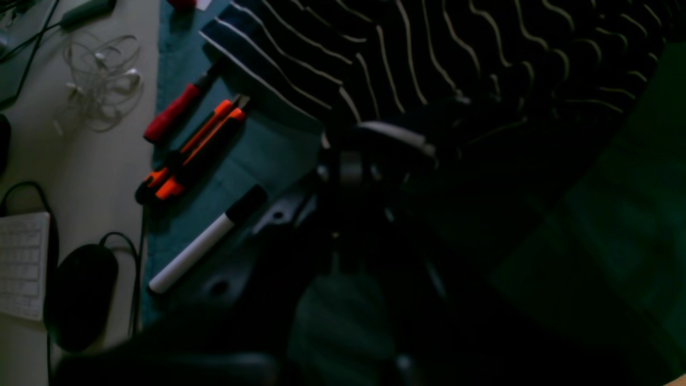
lens-to-spot at (x=244, y=31) distance: 33 cm.
lens-to-spot at (x=195, y=254) distance: 27 cm.
lens-to-spot at (x=12, y=281) distance: 32 cm.
lens-to-spot at (x=657, y=146) distance: 21 cm.
lens-to-spot at (x=518, y=280) distance: 21 cm.
lens-to-spot at (x=622, y=187) distance: 21 cm.
estimated 3D distance, the spot at (x=195, y=254) to the spot at (x=12, y=281): 25 cm.
